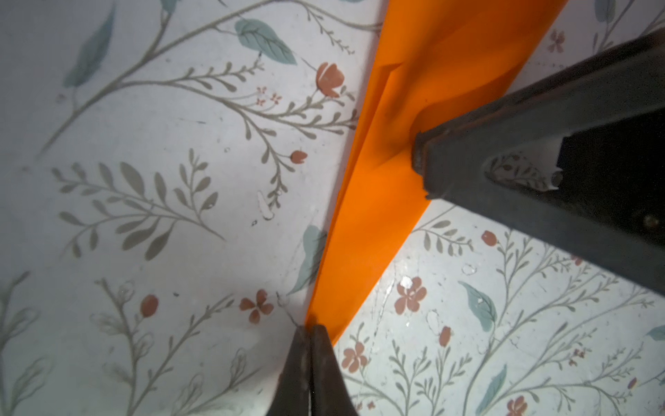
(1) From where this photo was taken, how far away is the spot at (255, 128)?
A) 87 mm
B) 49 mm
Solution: A)
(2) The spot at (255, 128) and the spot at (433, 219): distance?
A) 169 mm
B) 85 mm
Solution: B)
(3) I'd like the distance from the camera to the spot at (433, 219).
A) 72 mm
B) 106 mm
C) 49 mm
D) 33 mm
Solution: B)
